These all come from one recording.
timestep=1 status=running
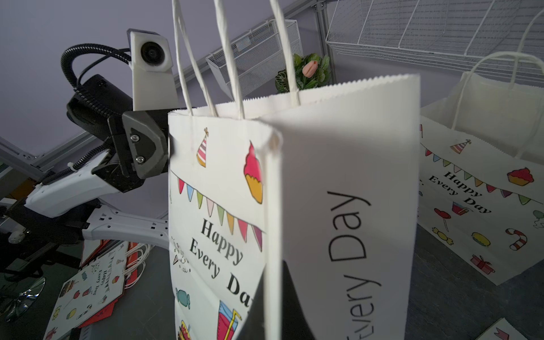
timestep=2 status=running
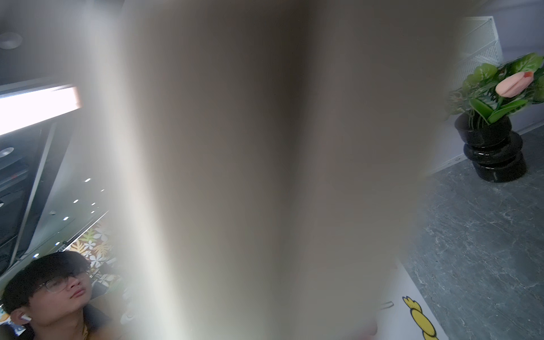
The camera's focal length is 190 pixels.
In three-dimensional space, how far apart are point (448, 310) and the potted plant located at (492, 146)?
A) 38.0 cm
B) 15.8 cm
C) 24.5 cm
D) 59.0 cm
A

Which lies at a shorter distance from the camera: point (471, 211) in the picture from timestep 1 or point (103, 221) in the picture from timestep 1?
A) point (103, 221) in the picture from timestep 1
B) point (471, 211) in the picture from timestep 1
B

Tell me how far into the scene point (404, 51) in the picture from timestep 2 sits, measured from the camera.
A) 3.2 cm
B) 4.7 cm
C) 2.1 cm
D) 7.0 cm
D

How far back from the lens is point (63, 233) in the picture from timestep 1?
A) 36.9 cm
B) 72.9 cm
A

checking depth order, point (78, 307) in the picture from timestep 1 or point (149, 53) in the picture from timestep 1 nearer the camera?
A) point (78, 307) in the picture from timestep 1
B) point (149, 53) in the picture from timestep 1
B

